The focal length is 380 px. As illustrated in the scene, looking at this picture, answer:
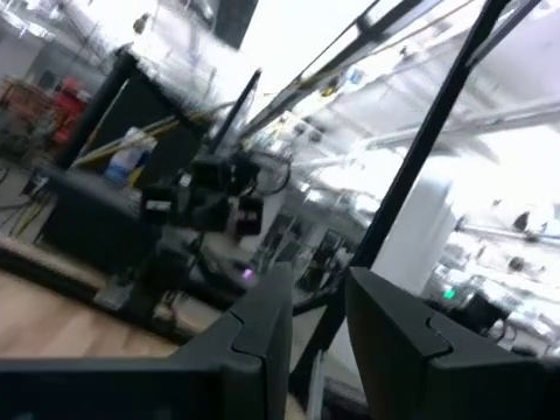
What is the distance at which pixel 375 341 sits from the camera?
8.4cm

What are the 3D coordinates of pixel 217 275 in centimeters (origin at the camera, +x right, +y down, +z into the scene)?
(-16.0, 16.9, 97.0)

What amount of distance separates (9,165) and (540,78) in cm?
374.4

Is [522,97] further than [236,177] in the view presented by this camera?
Yes

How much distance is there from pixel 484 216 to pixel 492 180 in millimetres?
474

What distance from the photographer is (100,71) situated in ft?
10.04

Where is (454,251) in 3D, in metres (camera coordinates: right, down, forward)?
(2.040, 0.485, 4.368)

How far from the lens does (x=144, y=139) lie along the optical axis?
1.03m

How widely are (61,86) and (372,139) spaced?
9.808 feet

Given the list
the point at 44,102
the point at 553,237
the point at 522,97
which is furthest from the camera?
the point at 553,237

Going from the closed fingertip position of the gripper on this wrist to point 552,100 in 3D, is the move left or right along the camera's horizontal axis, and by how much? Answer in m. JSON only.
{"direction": "right", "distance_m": 1.966}

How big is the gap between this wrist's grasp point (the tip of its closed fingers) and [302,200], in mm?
4051

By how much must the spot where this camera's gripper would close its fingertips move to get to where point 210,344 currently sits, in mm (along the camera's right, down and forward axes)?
(-23, 1, -47)

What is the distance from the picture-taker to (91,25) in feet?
9.72

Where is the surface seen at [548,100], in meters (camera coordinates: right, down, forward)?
(1.967, -0.798, 2.717)

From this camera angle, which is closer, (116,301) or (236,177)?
(236,177)

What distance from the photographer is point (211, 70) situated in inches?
131.06

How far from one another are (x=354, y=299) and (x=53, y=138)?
298.7cm

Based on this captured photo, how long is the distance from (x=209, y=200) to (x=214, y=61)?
307.9cm

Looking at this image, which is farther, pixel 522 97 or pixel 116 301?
pixel 522 97

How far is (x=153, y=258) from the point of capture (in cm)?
72.1

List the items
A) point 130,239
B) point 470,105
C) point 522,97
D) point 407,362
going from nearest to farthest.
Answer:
point 407,362, point 130,239, point 522,97, point 470,105

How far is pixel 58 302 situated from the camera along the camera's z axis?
61.1 cm

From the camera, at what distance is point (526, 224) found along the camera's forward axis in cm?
398.4

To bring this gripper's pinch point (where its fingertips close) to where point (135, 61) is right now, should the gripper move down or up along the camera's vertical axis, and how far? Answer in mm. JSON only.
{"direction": "up", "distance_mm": 383}

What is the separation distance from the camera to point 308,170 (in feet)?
13.58

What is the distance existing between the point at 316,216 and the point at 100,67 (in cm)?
247.5
